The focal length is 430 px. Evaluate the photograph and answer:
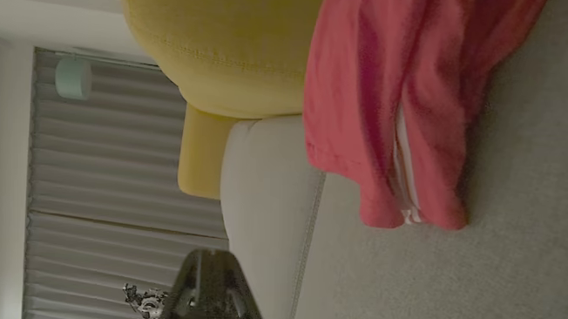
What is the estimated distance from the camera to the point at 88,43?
2.818 meters

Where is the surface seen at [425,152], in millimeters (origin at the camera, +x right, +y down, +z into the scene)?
(67, -2, 223)

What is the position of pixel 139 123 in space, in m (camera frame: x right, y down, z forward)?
(-1.251, -0.325, 3.689)

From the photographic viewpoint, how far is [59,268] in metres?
3.665

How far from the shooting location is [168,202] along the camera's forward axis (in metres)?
3.791

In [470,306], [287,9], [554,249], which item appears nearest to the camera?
[554,249]

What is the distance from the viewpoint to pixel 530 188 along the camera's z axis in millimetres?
201

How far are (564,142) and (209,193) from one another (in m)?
2.887

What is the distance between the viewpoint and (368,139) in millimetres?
240

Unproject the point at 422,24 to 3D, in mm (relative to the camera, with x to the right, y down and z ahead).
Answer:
(60, -59, 215)

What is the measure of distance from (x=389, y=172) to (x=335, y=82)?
74 mm

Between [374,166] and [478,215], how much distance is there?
55 mm

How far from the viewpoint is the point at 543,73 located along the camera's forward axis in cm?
21.0

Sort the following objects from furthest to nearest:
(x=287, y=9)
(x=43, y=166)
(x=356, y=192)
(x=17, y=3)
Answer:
(x=43, y=166) → (x=17, y=3) → (x=287, y=9) → (x=356, y=192)

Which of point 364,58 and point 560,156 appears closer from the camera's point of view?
point 560,156

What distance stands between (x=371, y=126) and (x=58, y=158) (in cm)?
391.7

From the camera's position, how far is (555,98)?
200 mm

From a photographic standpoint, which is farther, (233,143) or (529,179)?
(233,143)

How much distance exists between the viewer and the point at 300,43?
2.013 ft

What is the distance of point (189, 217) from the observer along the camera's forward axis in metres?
3.833

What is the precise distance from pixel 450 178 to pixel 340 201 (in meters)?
0.197

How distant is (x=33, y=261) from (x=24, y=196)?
2.102 feet

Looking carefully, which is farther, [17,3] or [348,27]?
[17,3]
